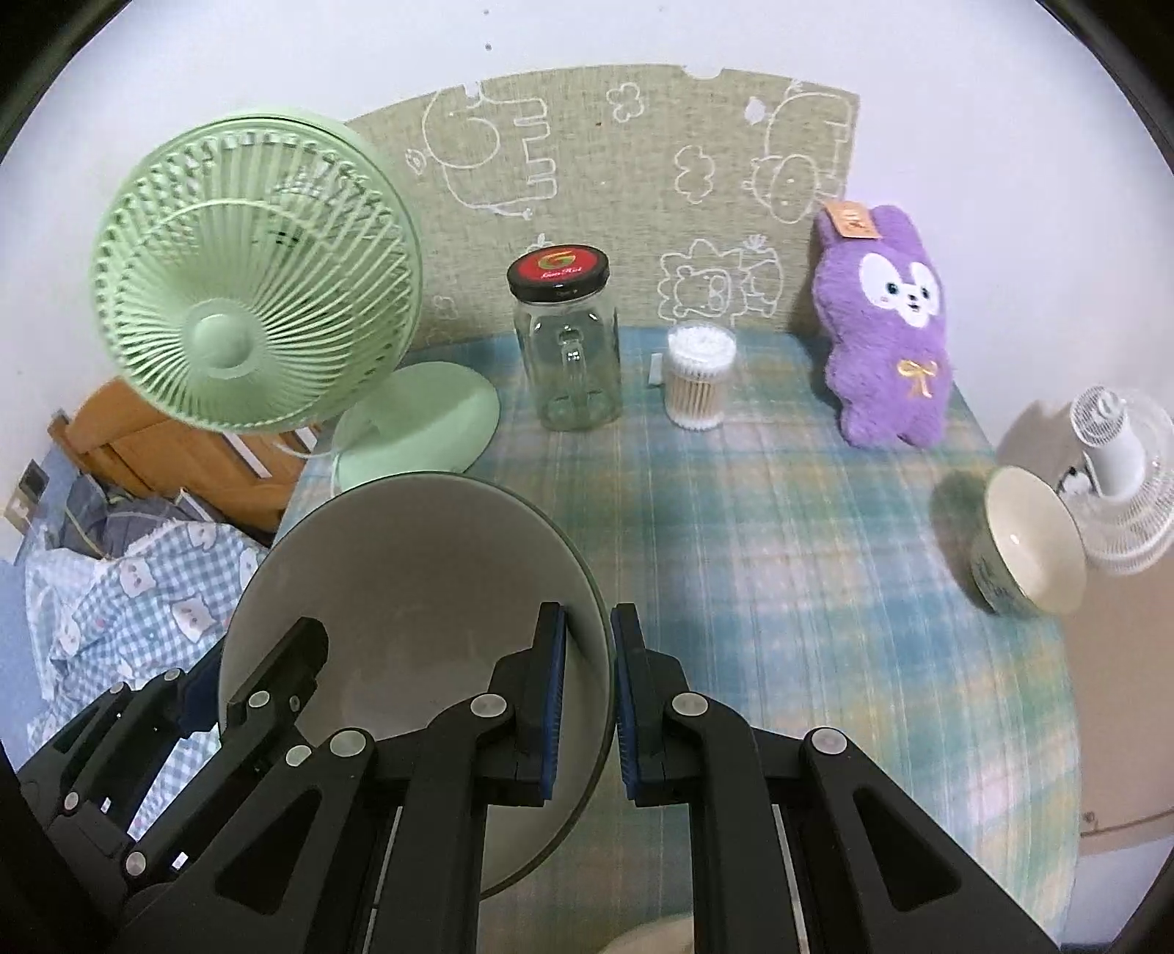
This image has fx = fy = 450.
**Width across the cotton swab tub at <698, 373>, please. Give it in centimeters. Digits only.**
4.9

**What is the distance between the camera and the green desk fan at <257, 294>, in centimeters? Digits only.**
15.2

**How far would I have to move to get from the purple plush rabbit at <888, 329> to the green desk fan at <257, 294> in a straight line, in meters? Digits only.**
0.414

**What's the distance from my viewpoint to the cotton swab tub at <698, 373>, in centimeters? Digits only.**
31.6

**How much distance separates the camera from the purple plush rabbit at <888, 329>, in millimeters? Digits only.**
280

